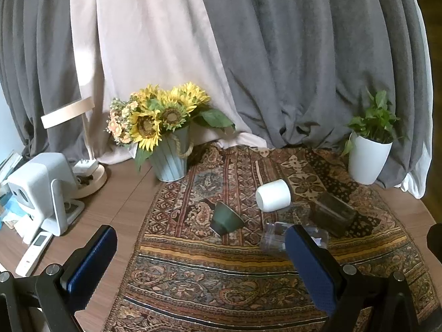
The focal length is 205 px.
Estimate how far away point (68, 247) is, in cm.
40.0
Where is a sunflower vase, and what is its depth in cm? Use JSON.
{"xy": [170, 158], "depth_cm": 55.7}
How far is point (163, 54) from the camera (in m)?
0.543
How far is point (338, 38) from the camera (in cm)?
42.0
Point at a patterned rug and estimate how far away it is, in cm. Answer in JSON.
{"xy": [237, 278], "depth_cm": 31.9}
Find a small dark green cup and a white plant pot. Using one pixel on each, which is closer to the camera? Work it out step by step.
Small dark green cup: at (225, 218), depth ≈ 38.7 cm
White plant pot: at (369, 162), depth ≈ 43.1 cm
Compare the depths: 38.7 < 43.1
Answer: small dark green cup
